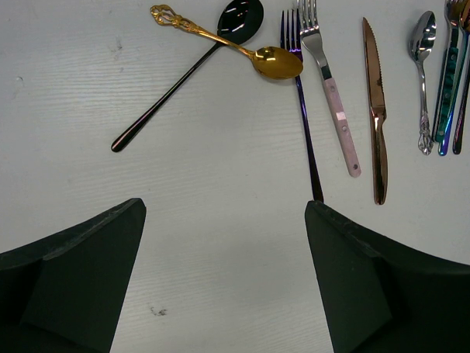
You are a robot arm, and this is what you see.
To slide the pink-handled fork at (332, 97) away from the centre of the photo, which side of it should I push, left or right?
left
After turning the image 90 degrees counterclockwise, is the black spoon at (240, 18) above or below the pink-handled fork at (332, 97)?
below
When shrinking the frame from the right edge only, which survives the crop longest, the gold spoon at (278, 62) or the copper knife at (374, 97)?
the gold spoon
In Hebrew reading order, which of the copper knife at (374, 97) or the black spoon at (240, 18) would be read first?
the copper knife
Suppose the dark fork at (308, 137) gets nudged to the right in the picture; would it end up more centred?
no
